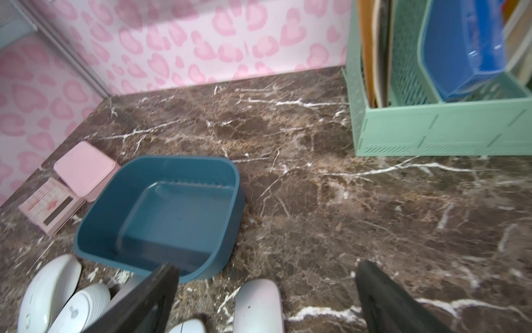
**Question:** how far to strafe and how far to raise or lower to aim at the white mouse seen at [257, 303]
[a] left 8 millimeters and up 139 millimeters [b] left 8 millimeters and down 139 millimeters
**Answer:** [b]

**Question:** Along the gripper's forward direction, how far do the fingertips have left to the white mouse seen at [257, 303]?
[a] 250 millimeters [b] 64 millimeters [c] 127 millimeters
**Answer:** [b]

